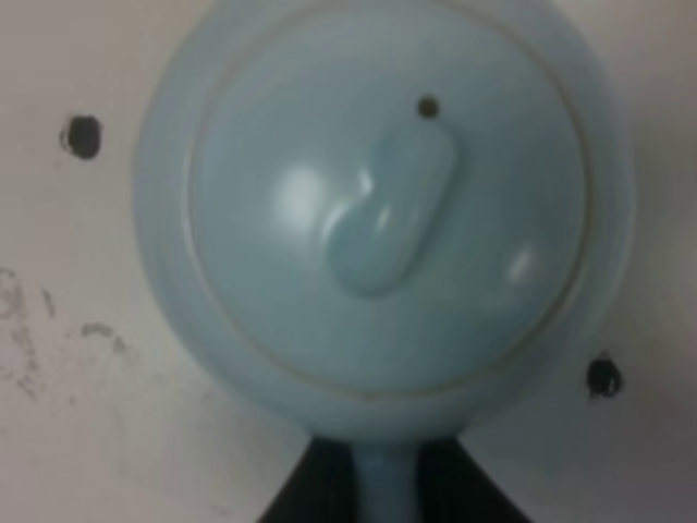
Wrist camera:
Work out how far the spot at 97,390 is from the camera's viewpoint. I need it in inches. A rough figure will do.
7in
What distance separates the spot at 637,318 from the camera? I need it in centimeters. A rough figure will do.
17cm
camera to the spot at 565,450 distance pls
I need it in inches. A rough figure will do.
7in
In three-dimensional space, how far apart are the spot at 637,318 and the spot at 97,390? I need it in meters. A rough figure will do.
0.15m
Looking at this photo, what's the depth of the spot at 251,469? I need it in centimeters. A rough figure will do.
18cm
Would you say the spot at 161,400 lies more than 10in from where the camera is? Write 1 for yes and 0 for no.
0
